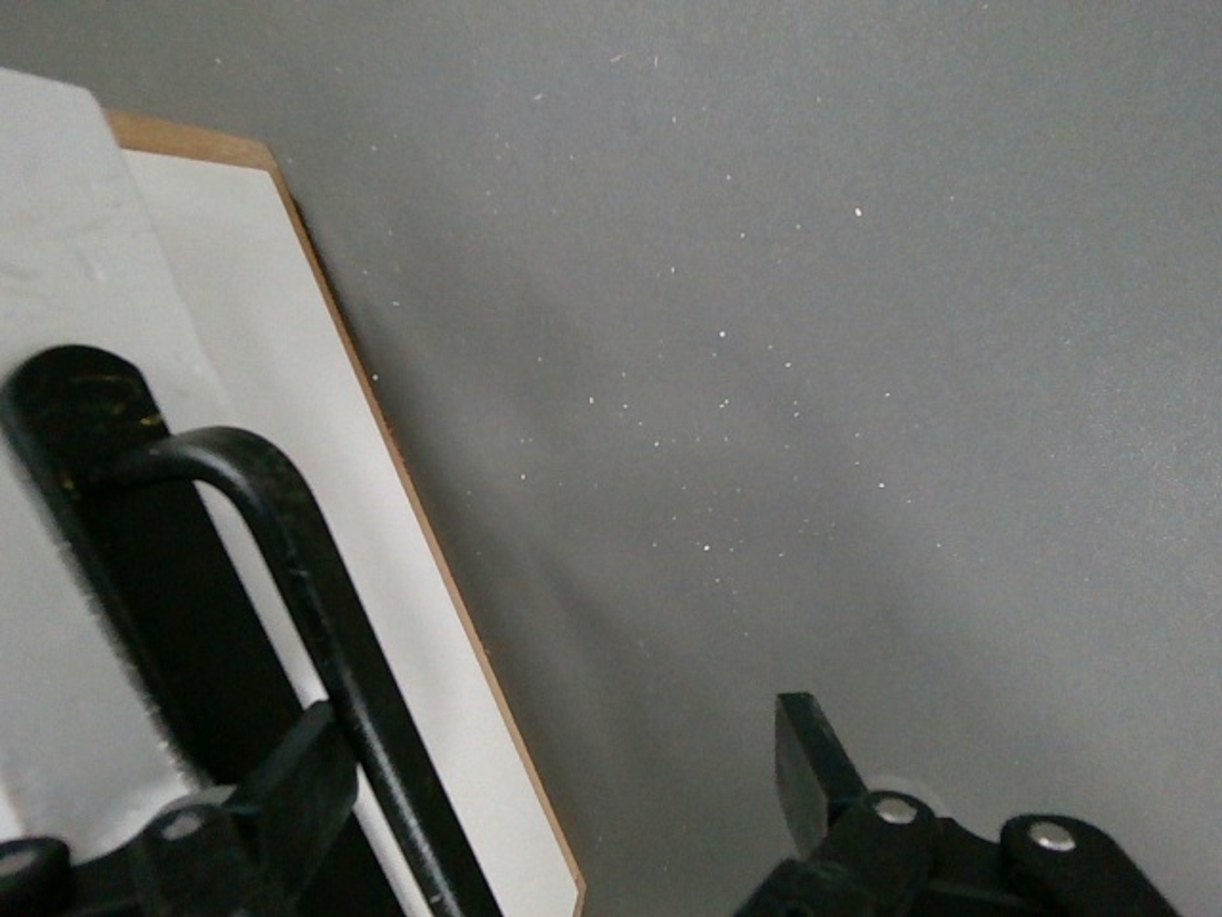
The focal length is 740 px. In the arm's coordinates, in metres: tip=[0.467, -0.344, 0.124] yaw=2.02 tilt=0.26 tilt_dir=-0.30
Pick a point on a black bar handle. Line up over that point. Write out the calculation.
Black bar handle: at (289, 554)
Spot straight below the gripper: (650, 531)
Offset right in the picture ≈ -0.039 m
Offset up in the picture ≈ 0.057 m (measured parallel to the ground, though from here the point appears below the landing spot)
Picture right, in the arm's axes = (cos(yaw), sin(yaw)) = (cos(2.02), sin(2.02)) = (-0.434, 0.901)
Picture up, in the arm's axes = (-sin(yaw), cos(yaw)) = (-0.901, -0.434)
Move = offset right × picture right + offset up × picture up = -0.039 × (-0.434, 0.901) + 0.057 × (-0.901, -0.434) = (-0.034, -0.060) m
Target = tip + move = (0.467, -0.344) + (-0.034, -0.060) = (0.433, -0.404) m
Length of the move = √((-0.034)² + (-0.060)²) = 0.069 m
Lined up already (within 0.02 m)? 0.069 ≥ 0.02, so no
